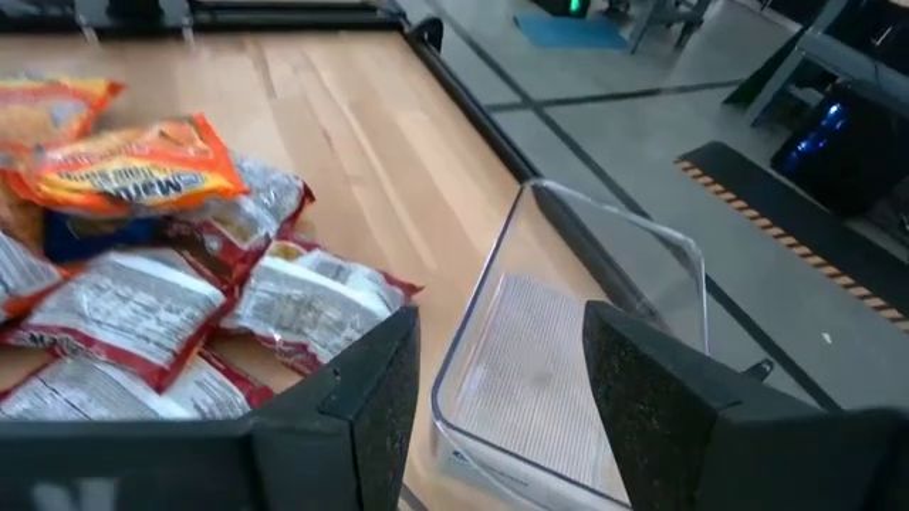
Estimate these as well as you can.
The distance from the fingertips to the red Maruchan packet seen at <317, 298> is 10.0 inches.
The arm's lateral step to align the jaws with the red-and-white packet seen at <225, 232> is 7.7 inches left.
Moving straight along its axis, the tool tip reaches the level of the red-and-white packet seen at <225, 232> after 10.1 inches.
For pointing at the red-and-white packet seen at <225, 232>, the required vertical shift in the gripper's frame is down.
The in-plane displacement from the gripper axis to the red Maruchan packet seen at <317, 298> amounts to 4.4 inches left and 3.7 inches down.
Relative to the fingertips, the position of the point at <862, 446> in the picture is lower.
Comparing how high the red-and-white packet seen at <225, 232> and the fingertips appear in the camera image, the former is higher.
